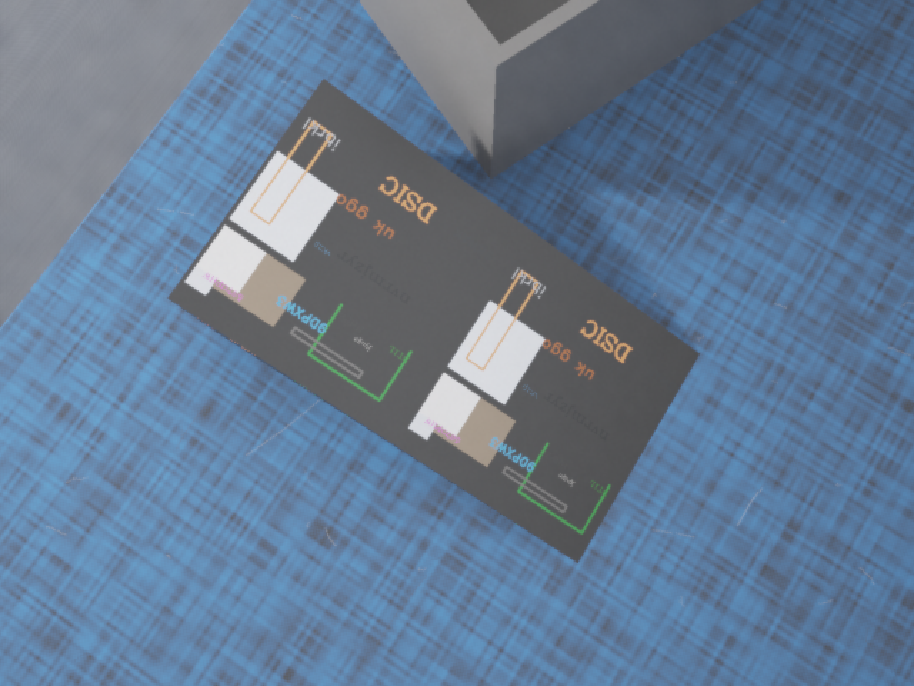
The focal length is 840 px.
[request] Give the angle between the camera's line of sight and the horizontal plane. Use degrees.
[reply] 79
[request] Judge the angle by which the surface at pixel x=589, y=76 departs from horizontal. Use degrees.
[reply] 90
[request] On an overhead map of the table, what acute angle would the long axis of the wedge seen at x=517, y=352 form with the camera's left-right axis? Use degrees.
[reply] 32
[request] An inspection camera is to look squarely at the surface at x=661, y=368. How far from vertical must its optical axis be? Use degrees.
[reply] 18
